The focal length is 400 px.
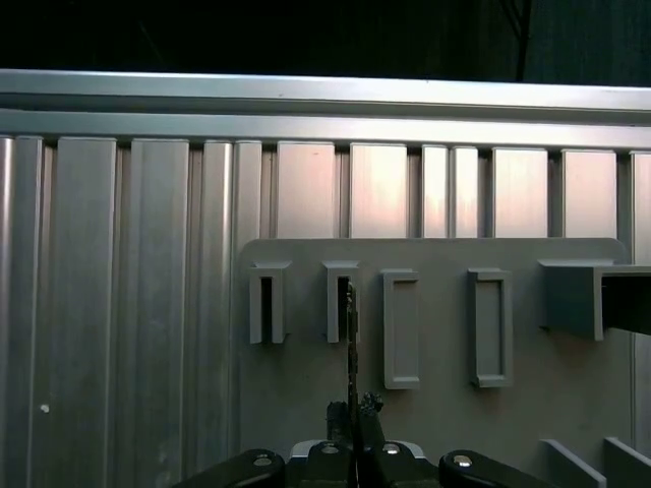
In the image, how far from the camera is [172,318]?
0.21 meters

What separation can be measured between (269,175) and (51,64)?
1.13 meters

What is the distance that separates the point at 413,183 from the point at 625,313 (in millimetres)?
125

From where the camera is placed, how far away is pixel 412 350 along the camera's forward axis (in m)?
0.20

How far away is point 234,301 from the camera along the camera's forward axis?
21.4cm

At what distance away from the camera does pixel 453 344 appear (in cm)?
21.1

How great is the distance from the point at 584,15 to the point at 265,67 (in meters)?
0.88

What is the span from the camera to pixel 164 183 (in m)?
0.22

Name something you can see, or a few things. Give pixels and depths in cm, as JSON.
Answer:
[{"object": "grey holder block", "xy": [333, 306], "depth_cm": 19.0}]

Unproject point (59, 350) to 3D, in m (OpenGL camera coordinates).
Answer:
(-0.140, -0.053, -0.211)

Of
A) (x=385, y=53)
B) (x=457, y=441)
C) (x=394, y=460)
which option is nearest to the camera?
(x=394, y=460)

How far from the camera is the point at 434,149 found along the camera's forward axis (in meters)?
0.22

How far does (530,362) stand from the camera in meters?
0.21

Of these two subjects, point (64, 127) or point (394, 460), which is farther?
point (64, 127)

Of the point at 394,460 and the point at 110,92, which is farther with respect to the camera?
the point at 110,92

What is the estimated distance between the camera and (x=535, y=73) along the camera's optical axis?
3.501ft

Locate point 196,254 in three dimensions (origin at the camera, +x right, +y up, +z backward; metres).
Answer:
(-0.068, -0.003, -0.216)

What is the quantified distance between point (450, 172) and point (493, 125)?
3.6 centimetres
